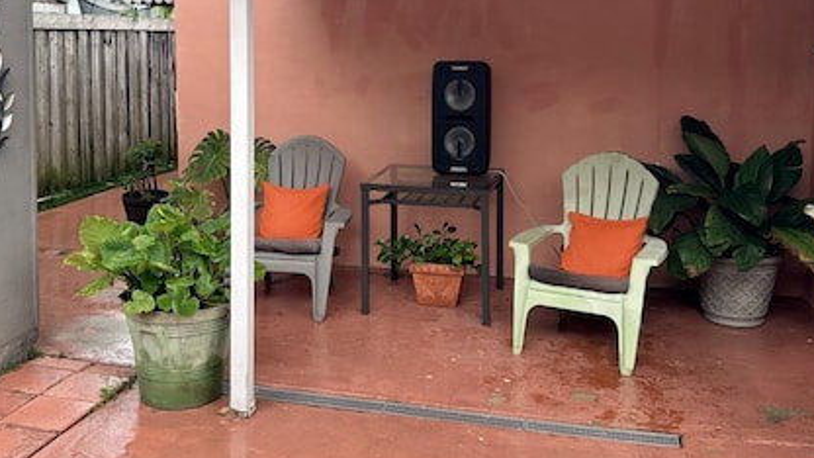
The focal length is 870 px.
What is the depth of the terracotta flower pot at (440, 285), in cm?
460.5
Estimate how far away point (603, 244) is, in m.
3.977
